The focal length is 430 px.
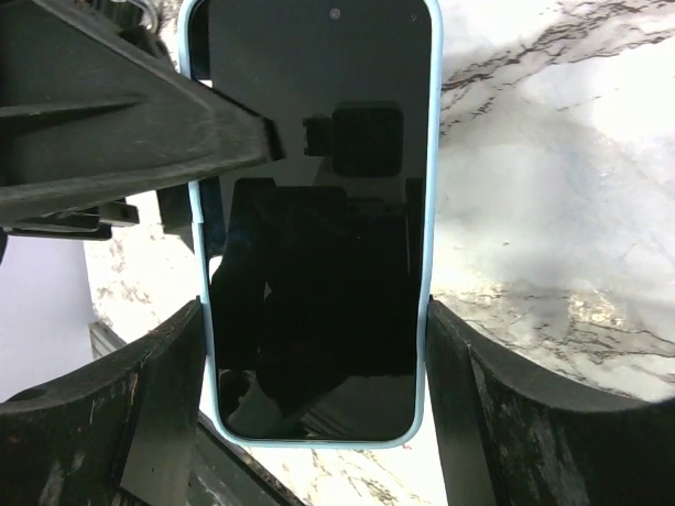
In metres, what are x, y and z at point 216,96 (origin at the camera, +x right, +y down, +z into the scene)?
(-0.032, -0.041, 0.112)

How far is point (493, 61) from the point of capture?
0.18 metres

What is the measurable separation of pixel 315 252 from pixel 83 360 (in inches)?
33.21

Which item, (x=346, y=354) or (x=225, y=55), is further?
(x=346, y=354)

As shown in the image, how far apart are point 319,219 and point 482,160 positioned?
9.7cm

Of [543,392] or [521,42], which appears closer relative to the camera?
[543,392]

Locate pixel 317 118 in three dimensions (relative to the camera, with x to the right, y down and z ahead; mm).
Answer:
(-6, -38, 122)

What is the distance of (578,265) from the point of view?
0.17 meters

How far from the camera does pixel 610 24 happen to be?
0.15m

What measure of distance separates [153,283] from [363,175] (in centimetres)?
45.4

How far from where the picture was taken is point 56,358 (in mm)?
769

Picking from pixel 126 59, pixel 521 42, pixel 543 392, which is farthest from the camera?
pixel 521 42

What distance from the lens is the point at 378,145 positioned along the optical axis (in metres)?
0.12

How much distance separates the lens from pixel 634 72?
0.14 meters

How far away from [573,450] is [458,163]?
16.0 cm

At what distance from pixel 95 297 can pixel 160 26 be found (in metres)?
0.51

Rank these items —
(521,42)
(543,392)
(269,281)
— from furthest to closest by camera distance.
(521,42)
(269,281)
(543,392)

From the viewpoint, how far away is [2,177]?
4.59 inches

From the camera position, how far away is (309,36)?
0.12 metres

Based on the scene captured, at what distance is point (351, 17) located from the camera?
11.5 cm

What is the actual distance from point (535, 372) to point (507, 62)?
13.9 centimetres

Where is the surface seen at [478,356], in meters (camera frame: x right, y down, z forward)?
(0.030, 0.022, 0.093)

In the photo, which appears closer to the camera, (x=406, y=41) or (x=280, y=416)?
(x=406, y=41)
